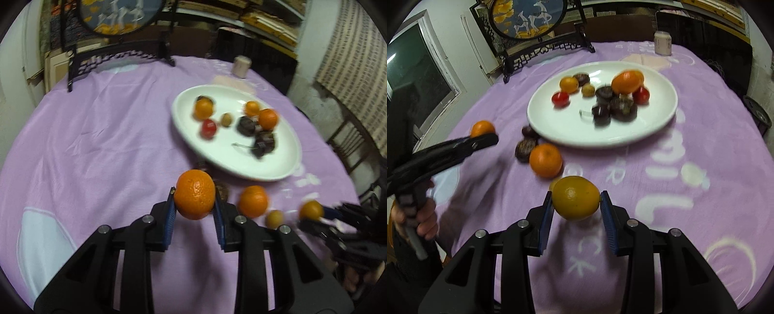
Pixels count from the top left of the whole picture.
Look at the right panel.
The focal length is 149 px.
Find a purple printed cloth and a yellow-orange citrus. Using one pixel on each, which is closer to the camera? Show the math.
Purple printed cloth: pixel (677, 169), depth ≈ 14.7 cm
Yellow-orange citrus: pixel (575, 197), depth ≈ 10.1 cm
Depths: 10.1 < 14.7
Answer: yellow-orange citrus
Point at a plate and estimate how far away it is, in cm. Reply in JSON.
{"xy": [556, 127], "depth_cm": 22.6}
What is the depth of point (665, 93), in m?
0.201
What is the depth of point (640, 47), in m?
0.436
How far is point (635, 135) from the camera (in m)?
0.148
